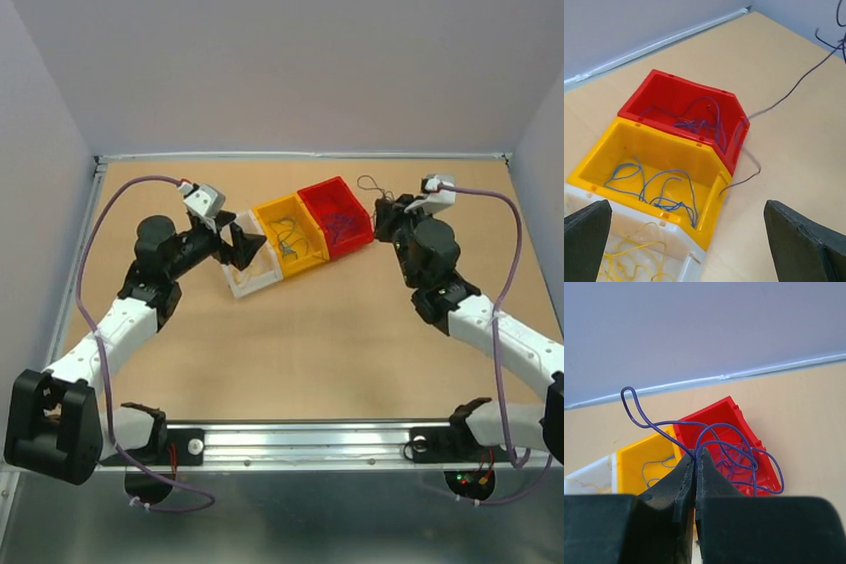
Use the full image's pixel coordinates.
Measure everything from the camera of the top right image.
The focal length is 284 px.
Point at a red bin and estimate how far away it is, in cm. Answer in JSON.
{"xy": [681, 105], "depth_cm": 48.1}
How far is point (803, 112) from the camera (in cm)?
55.9
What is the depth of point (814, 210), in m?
0.431
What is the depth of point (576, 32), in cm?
49.0
